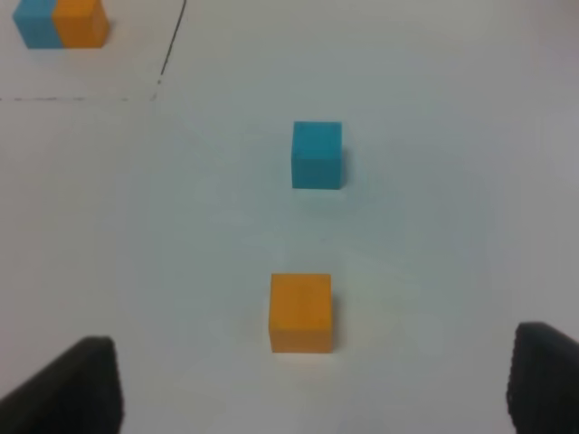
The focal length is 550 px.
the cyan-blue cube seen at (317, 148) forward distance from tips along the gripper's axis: 11 inches
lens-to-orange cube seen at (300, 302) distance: 13 inches
